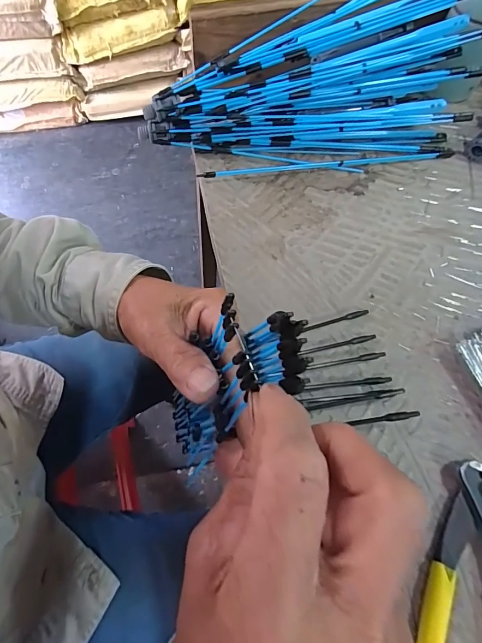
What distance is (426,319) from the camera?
0.34m

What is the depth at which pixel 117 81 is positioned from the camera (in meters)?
1.16

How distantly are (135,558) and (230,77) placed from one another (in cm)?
48.6

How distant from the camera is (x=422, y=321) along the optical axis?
336 millimetres

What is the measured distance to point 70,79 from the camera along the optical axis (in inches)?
43.34

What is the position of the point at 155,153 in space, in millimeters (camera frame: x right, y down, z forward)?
(-316, -626, 1251)

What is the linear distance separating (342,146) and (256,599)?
0.38m

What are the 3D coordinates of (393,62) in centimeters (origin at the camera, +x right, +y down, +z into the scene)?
(14.4, -25.1, 33.7)

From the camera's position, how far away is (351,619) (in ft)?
0.42

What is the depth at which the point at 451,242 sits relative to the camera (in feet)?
1.19

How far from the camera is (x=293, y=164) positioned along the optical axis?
375mm

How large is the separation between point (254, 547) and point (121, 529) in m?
0.41

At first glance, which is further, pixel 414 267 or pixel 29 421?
pixel 29 421

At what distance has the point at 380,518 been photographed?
12.8 centimetres

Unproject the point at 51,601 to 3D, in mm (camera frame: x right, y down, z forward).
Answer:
(-185, 249, 407)

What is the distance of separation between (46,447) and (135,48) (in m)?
1.24

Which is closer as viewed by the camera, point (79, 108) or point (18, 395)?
point (18, 395)

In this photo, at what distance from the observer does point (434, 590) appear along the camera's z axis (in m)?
0.27

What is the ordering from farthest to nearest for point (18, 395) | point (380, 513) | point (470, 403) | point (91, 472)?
point (91, 472) → point (18, 395) → point (470, 403) → point (380, 513)

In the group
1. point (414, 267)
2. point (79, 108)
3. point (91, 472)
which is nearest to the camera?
point (414, 267)

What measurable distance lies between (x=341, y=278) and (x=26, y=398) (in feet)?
1.24

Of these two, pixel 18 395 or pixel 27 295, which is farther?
pixel 18 395

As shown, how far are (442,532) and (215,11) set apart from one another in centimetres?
45.4
